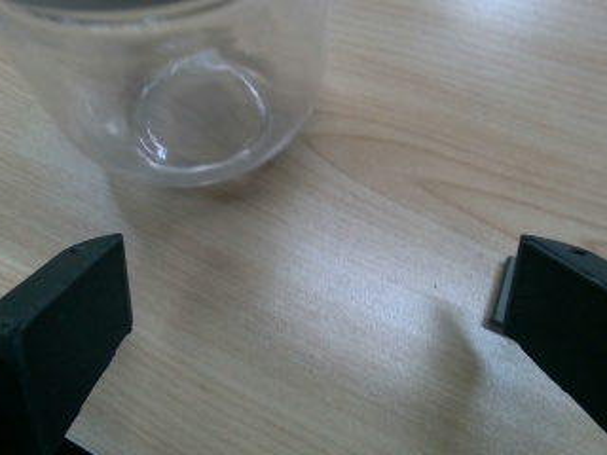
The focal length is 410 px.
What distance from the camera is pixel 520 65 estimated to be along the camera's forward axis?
0.155m

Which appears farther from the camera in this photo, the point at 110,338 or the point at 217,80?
the point at 217,80

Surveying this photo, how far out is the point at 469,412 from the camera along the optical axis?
10.6 centimetres

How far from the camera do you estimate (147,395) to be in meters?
0.104

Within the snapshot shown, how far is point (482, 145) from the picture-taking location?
140 millimetres

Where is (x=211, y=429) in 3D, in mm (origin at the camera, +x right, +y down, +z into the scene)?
(-23, 51, 102)

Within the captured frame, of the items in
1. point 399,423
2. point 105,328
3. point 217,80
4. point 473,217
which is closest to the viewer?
point 105,328

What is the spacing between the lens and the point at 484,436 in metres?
0.104

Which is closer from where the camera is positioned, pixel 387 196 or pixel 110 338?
pixel 110 338

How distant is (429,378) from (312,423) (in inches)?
1.29

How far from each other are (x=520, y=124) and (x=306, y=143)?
0.241 feet

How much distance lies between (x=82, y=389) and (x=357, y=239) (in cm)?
8.1

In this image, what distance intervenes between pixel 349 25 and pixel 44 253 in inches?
5.39

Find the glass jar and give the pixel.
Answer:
[184, 86]

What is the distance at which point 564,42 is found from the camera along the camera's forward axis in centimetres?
16.0

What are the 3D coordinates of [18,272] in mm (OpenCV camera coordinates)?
(-84, 13, 115)

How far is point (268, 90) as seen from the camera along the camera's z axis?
148 millimetres

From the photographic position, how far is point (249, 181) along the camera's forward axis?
13.1 centimetres
